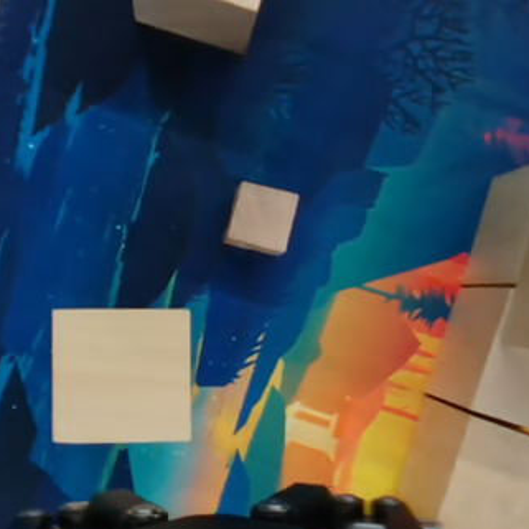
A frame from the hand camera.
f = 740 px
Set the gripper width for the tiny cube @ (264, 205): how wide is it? Approximately 0.030 metres.
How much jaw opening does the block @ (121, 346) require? About 0.060 metres, judging by the image.
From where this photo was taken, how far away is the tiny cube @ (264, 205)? 0.362 metres or so.
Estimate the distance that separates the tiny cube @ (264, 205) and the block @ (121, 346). approx 0.100 metres
